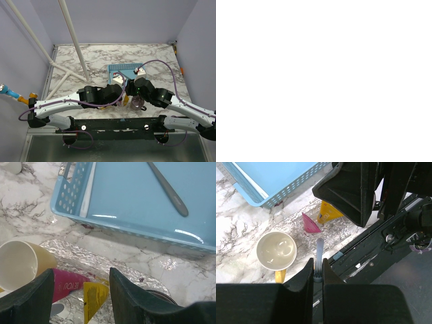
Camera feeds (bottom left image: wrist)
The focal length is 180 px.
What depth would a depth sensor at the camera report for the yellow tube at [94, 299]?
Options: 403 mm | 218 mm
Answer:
218 mm
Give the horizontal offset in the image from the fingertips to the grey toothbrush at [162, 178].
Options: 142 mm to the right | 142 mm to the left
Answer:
142 mm to the right
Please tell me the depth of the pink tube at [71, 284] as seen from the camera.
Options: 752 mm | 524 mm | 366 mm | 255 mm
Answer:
255 mm
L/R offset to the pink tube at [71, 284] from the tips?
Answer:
18 mm to the left.
